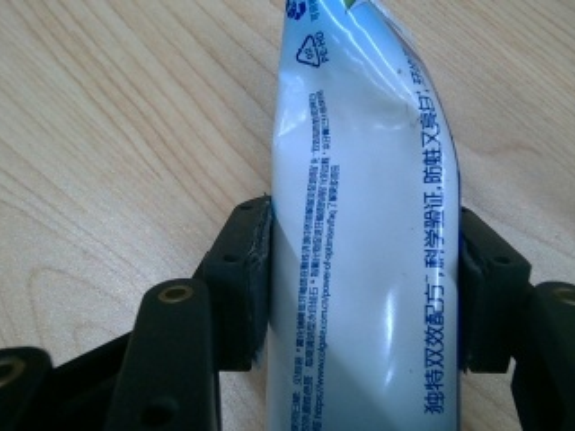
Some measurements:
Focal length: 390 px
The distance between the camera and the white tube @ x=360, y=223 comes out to 7.5 centimeters.
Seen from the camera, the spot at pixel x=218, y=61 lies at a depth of 12.9 centimeters.
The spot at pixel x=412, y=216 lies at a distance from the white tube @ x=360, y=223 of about 1.0 centimeters.
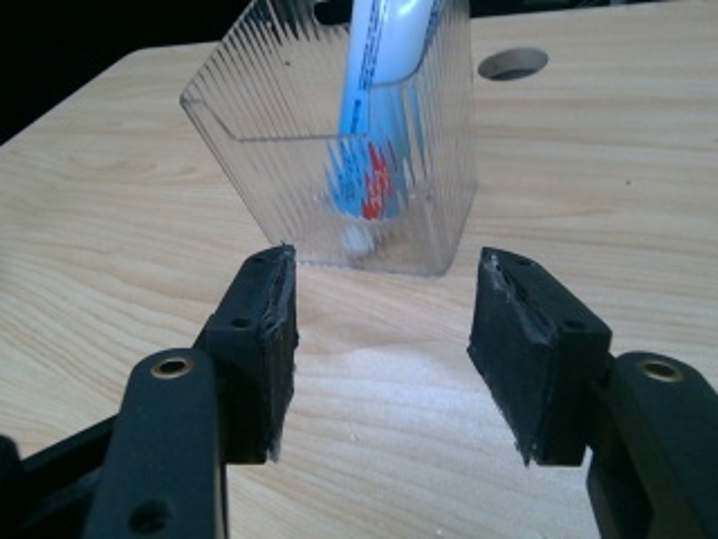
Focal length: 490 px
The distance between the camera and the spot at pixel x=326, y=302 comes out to 25.1 centimeters.
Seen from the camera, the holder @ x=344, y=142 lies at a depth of 19.1 centimeters.
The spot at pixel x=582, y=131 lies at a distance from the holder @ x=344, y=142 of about 17.1 centimeters.
